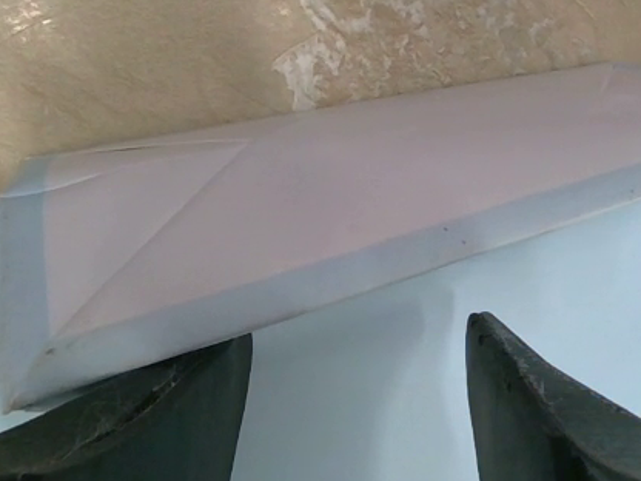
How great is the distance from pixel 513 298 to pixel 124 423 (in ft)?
0.352

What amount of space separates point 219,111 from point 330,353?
8.9 centimetres

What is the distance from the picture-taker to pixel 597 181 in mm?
145

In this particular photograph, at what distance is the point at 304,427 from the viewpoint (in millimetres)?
162

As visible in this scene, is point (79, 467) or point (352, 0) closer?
point (79, 467)

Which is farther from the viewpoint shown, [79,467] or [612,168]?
[612,168]

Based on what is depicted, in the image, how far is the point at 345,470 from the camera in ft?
0.551

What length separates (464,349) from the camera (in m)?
0.167

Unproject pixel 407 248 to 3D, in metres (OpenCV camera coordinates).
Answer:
(0.017, 0.002, 0.129)

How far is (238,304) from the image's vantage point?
0.120 metres

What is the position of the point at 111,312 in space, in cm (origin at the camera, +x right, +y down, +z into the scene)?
(-3.5, 1.2, 11.9)

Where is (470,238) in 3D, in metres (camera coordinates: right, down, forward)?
(0.031, -0.001, 0.135)

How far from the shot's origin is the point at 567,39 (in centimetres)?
23.8

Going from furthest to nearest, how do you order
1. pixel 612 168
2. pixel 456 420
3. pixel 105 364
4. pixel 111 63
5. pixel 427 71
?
pixel 427 71 → pixel 111 63 → pixel 456 420 → pixel 612 168 → pixel 105 364

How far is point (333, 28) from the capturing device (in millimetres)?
212

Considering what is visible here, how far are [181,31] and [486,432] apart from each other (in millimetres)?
144

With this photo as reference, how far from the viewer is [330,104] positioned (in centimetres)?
21.7

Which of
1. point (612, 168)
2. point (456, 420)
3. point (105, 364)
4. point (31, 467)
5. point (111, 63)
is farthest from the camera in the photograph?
point (111, 63)

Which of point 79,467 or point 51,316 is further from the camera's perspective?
point 51,316

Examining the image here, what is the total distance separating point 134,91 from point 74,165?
28mm

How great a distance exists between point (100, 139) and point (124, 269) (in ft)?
0.264

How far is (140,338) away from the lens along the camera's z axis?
0.368 ft

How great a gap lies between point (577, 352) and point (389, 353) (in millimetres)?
53
